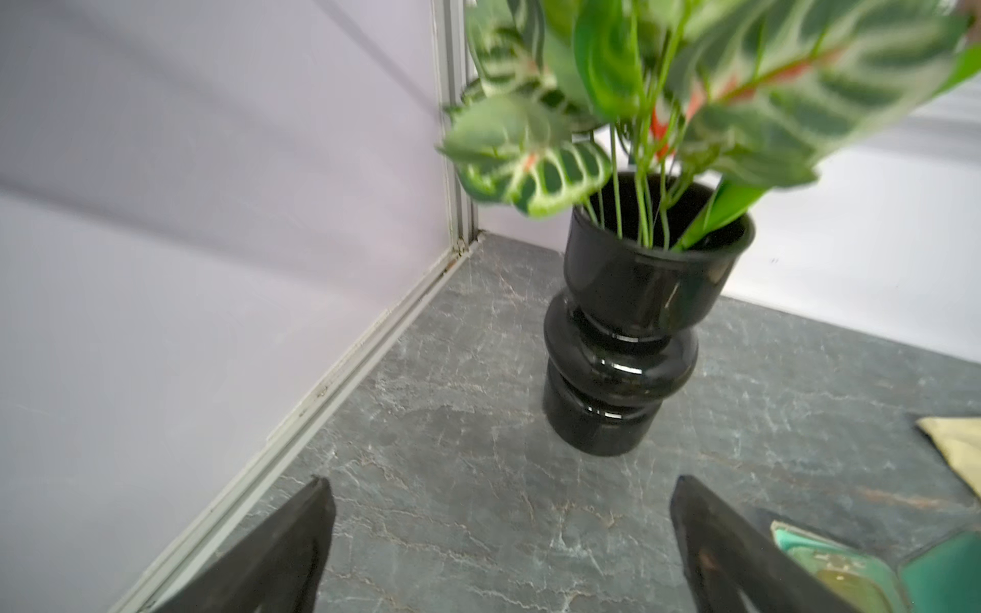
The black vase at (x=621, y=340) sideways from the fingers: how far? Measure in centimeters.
7.8 cm right.
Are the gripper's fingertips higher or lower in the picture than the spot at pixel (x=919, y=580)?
Higher.
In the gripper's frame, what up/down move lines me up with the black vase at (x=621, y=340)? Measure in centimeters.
2.6 cm down.
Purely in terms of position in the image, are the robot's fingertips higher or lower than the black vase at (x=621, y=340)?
Lower.
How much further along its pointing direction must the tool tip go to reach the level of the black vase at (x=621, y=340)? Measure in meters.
0.115 m.
